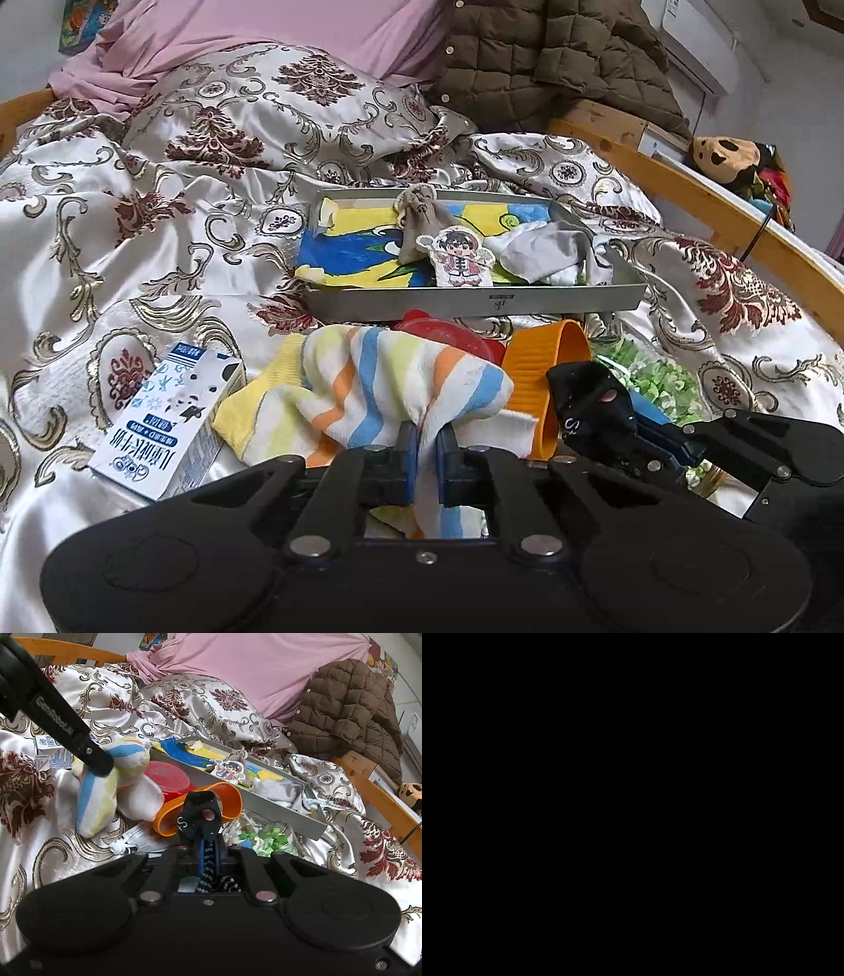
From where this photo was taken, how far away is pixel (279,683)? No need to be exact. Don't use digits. one thousand millimetres
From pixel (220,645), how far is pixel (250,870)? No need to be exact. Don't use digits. one thousand two hundred ninety-three millimetres
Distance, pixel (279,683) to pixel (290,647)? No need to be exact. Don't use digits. three hundred three millimetres
